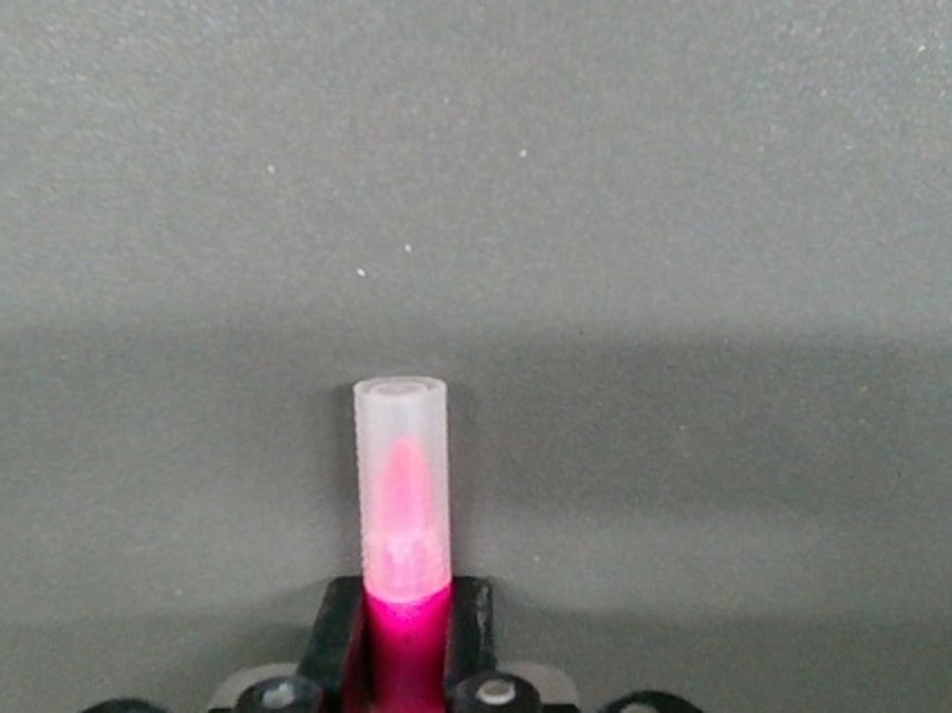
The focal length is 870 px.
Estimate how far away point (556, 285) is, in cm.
14.9
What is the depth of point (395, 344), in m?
0.15
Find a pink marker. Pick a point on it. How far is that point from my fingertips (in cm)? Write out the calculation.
Where the fingertips would meet: at (411, 670), depth ≈ 16.4 cm
Pink marker: at (402, 431), depth ≈ 13.9 cm
Ahead = object depth - fingertip depth = 13.9 - 16.4 = -2.5 cm
Right of the fingertips ≈ 0.0 cm
Down from the fingertips ≈ -4.8 cm
Distance = sqrt(ahead^2 + right^2 + down^2) = sqrt((-2.5)^2 + 0.0^2 + (-4.8)^2) = 5.4 cm
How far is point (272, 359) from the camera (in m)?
0.15
